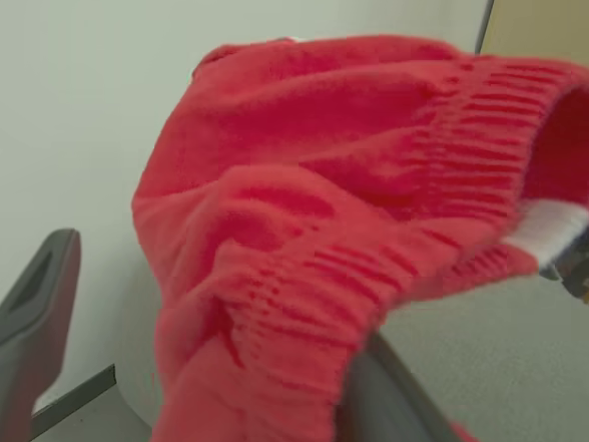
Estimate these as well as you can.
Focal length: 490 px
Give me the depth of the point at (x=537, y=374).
That's 483 mm.

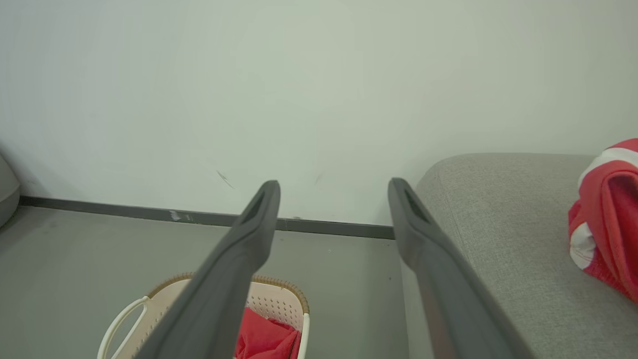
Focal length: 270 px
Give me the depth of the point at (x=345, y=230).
That's 744 mm.

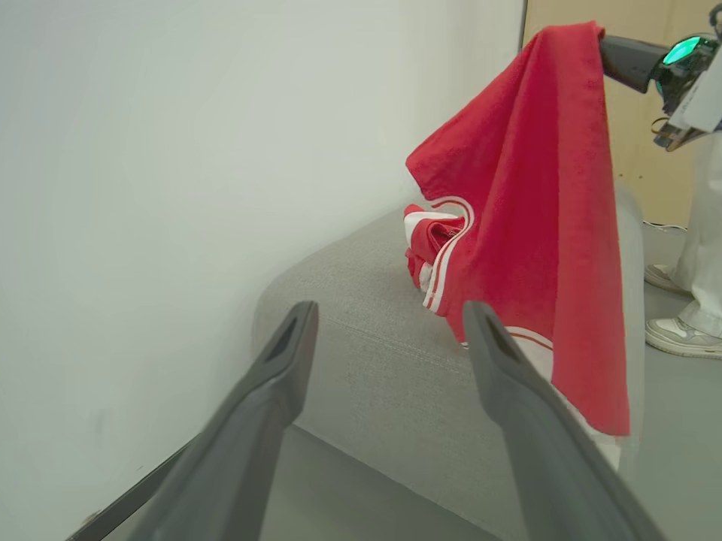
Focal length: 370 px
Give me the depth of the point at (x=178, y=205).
That's 545 mm.

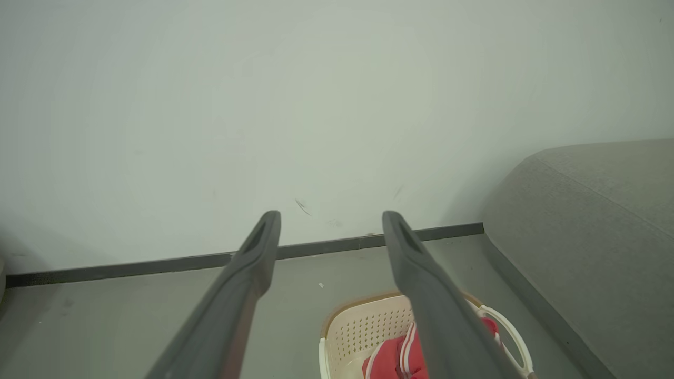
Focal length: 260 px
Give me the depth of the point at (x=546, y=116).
That's 605 mm.

